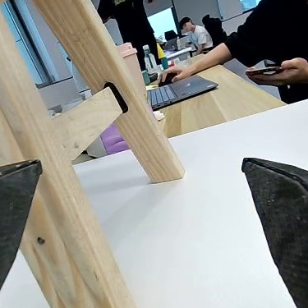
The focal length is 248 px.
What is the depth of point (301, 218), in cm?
6.6
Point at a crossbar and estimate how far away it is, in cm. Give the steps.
Location: (80, 121)
Endpoints: (78, 105), (96, 138)
Size in pixels = sqrt((96 - 78)^2 + (138 - 105)^2) = 38 px
Actual size: about 2.8 cm
Depth = focal length * actual size / size in pixels = 248 * 2.8 / 38 = 18.3 cm
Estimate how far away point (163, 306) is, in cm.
15.6
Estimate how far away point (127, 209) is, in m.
0.274
